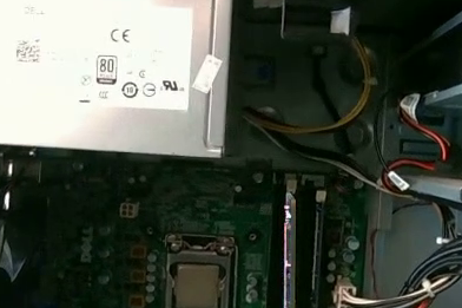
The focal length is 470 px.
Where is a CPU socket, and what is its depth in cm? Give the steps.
Location: (198, 261)
Edge pixels: (167, 281), (232, 284)
Span in the image = √((232 − 167)² + (284 − 281)²) = 65 px
Physical span ≈ 4.7 cm
Distance = focal length × physical span / span in the image = 470 × 4.7 / 65 = 34.0 cm
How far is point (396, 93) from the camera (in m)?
0.337
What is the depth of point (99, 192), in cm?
34.1
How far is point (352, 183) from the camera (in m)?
0.339
